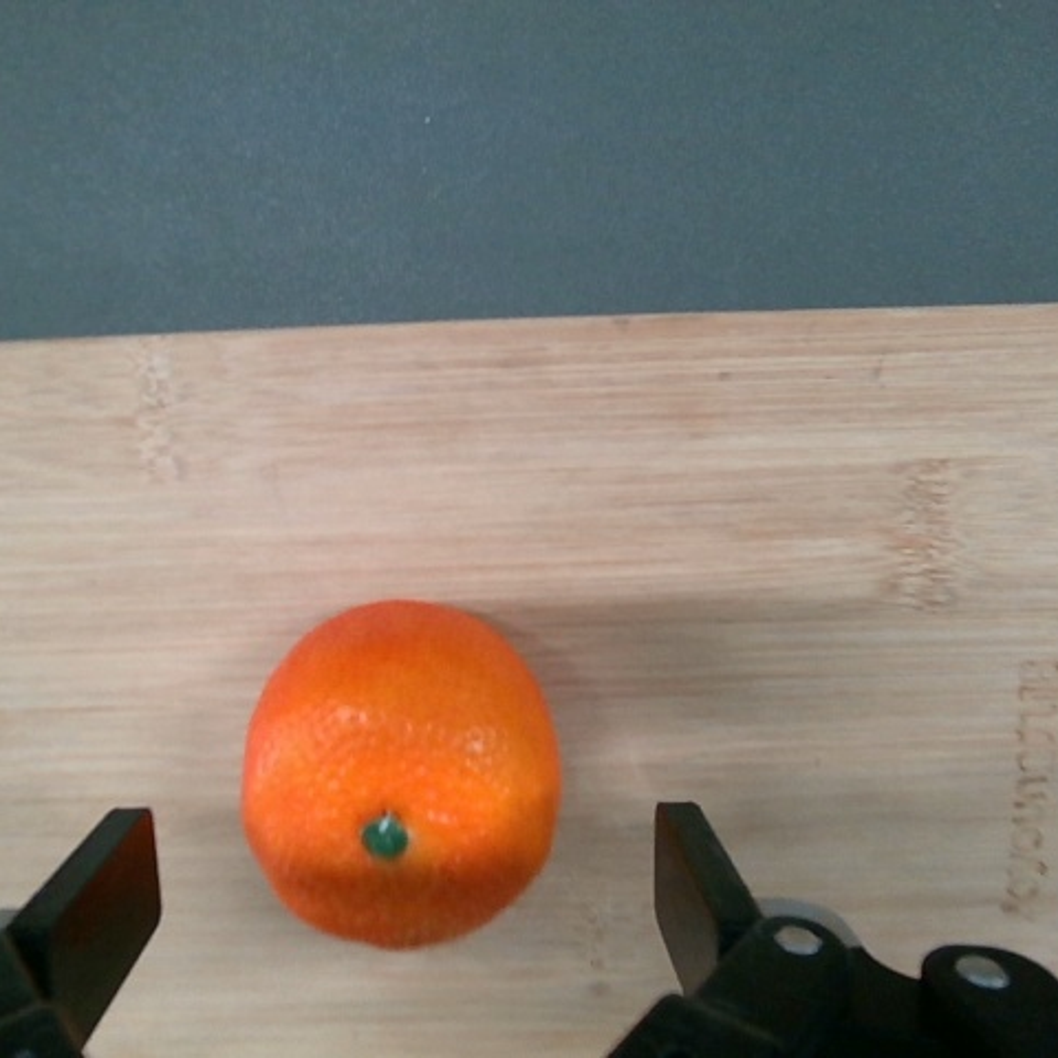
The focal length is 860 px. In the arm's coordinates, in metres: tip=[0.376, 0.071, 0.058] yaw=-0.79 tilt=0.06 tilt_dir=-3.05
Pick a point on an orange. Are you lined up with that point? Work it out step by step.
Orange: pixel (400, 776)
Spot straight below the gripper: (409, 861)
Gap right in the picture ≈ -0.001 m
Gap up in the picture ≈ 0.018 m
Picture right, in the arm's axes = (cos(yaw), sin(yaw)) = (cos(-0.79), sin(-0.79)) = (0.704, -0.710)
Picture up, in the arm's axes = (-sin(yaw), cos(yaw)) = (0.710, 0.704)
Move = gap right · picture right + gap up · picture up = -0.001 · (0.704, -0.710) + 0.018 · (0.710, 0.704) = (0.012, 0.013) m
Target = tip + move = (0.376, 0.071) + (0.012, 0.013) = (0.388, 0.084) m
Length of the move = √(0.012² + 0.013²) = 0.018 m
Lined up (within 0.02 m)? 0.018 < 0.02, so yes
